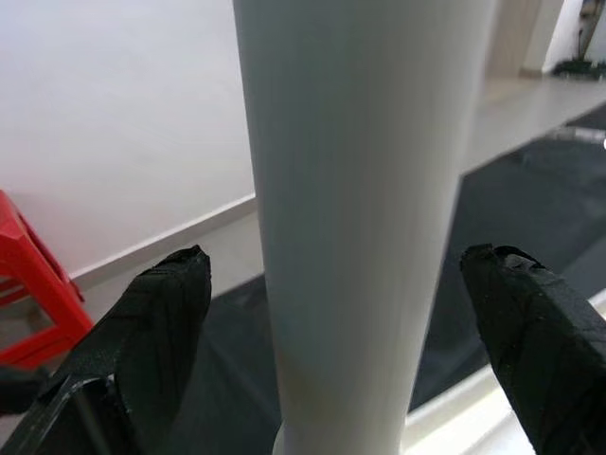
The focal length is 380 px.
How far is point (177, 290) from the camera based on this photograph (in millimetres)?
81

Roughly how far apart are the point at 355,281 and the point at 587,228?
15.56 inches

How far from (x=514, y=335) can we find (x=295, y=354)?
47 millimetres

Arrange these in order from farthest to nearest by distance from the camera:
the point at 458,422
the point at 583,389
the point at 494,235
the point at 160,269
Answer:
the point at 494,235 > the point at 458,422 > the point at 160,269 > the point at 583,389

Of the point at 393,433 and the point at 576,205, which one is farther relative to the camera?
the point at 576,205

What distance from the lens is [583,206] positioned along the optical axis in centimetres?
39.9

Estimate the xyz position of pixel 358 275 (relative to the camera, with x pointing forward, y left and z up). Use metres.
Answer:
(0.073, -0.010, -0.010)

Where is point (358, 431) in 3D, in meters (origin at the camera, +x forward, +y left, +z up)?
(0.096, -0.013, -0.052)

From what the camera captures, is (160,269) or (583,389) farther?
(160,269)

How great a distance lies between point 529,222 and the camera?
0.382 meters

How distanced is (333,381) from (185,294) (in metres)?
0.038

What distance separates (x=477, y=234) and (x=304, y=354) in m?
0.325

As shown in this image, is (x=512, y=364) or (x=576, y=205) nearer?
(x=512, y=364)

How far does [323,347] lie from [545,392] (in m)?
0.042

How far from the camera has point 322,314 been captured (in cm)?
8.2

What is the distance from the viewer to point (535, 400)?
0.230 ft

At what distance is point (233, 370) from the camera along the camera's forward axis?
253 mm

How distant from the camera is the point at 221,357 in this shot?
260 millimetres

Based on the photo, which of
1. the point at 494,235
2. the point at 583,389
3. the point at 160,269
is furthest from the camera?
the point at 494,235

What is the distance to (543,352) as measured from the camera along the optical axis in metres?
0.068

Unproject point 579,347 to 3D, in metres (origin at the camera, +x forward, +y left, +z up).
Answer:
(0.061, -0.043, -0.020)

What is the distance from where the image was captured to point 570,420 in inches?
2.47
